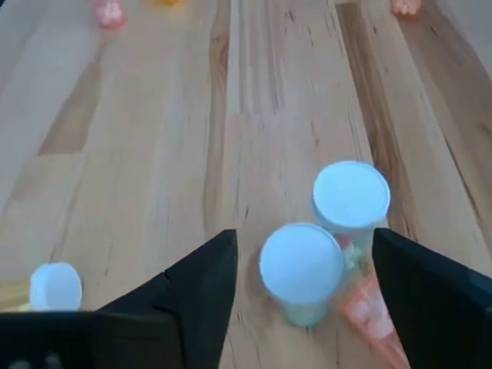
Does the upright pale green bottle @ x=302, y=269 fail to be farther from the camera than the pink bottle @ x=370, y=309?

Yes.

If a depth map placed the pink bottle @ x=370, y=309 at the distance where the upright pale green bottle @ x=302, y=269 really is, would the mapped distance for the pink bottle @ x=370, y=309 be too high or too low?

Too low.

